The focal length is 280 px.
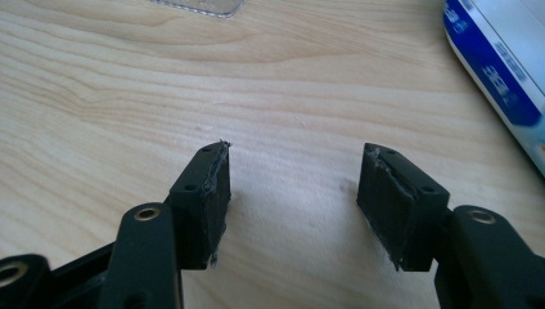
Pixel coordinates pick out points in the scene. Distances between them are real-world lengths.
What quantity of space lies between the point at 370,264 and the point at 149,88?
129mm

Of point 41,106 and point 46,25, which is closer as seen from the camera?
point 41,106

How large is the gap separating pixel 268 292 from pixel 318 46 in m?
0.12

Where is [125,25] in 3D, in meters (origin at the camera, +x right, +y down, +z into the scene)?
(-0.090, -0.079, 0.169)

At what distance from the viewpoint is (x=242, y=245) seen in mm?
102

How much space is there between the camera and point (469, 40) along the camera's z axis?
0.13 meters

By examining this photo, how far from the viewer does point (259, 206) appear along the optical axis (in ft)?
0.36

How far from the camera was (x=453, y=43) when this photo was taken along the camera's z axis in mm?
137

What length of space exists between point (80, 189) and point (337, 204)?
10.6 cm

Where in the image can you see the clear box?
(199, 7)

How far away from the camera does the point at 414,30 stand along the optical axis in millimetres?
156

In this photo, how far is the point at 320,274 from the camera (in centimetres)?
9.6

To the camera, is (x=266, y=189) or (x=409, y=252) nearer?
(x=409, y=252)

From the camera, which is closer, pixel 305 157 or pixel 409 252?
pixel 409 252

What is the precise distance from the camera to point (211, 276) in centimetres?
9.8

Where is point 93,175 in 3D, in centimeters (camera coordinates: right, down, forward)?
(-7.7, 0.9, 11.9)

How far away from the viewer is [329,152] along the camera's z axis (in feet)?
0.39

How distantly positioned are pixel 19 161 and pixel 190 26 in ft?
0.36
